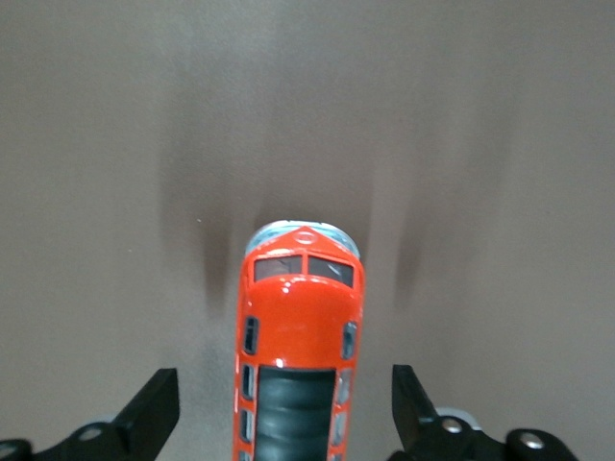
Estimate depth: the bus. Roughly is fine.
Answer: Approximately 13 centimetres.
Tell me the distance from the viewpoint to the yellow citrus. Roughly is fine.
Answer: Yellow citrus not found.
Along the viewing direction, how far away is pixel (596, 291)? Roughly is fine.
Answer: Approximately 19 centimetres.
